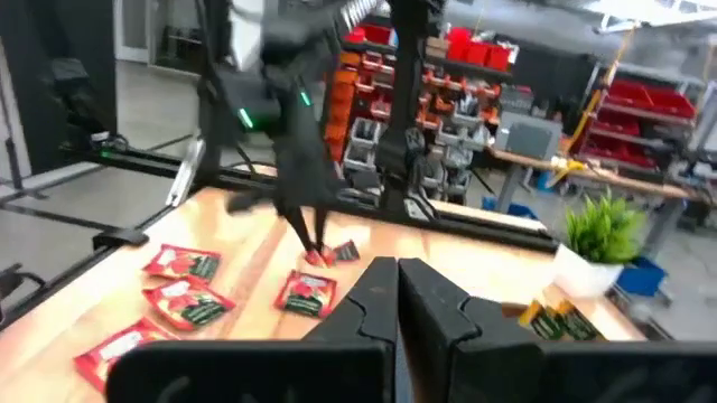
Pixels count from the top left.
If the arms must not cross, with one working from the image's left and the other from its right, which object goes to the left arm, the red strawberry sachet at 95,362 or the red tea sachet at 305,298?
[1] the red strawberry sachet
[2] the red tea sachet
[1] the red strawberry sachet
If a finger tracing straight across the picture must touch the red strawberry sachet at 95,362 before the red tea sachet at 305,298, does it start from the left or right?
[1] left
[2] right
[1] left
